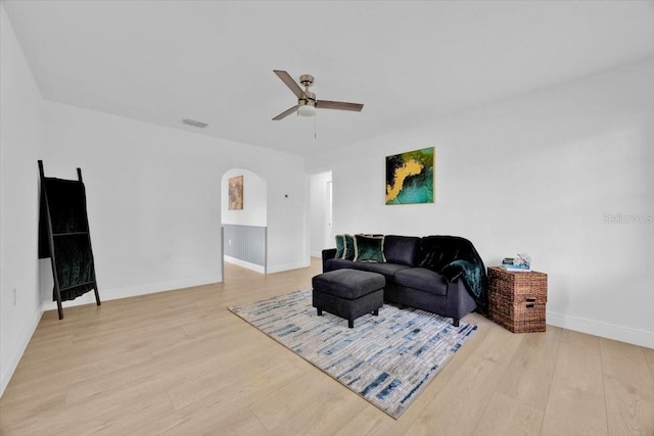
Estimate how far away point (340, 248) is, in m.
4.270
